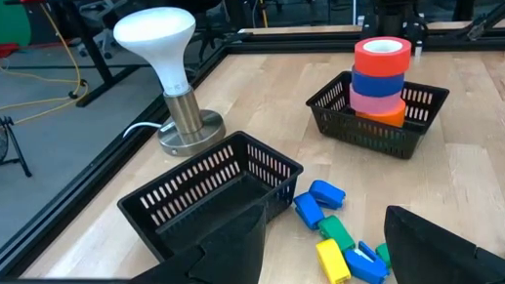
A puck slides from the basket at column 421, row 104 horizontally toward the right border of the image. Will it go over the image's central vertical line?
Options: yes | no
no
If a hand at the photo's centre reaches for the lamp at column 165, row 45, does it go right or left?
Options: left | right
left
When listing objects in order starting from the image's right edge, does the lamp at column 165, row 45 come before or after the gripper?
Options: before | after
after
